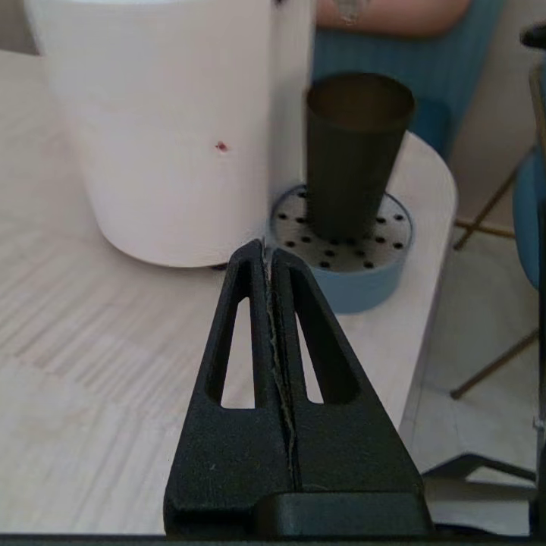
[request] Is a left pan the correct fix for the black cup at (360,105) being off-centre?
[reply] no
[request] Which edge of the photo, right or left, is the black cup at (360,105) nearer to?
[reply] right
